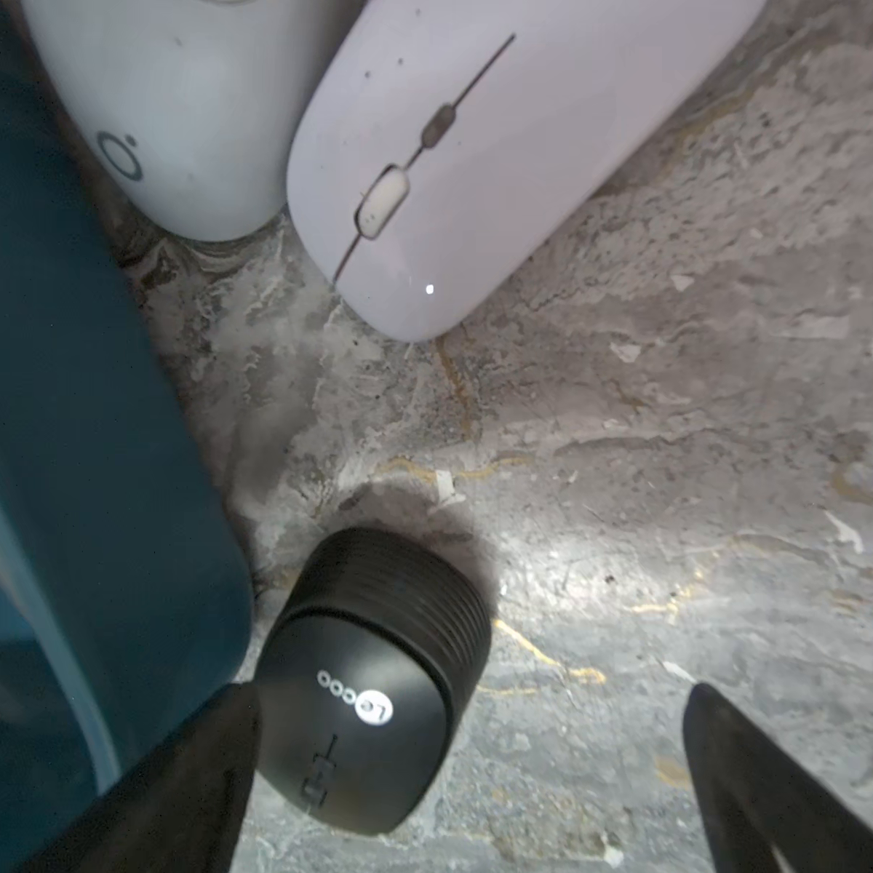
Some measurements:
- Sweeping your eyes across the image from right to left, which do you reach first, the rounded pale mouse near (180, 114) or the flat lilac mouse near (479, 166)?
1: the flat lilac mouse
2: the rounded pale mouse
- 1: the flat lilac mouse
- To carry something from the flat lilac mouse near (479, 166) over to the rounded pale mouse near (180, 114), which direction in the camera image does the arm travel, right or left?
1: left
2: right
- 1: left
